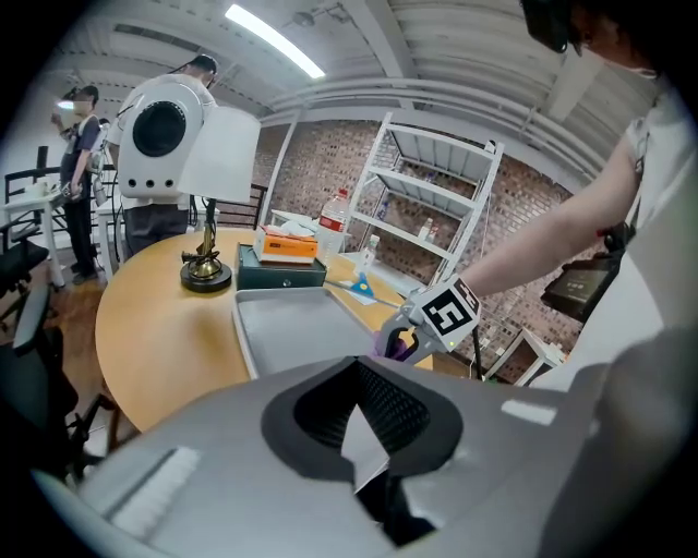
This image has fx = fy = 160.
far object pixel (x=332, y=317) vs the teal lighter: not found
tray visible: yes
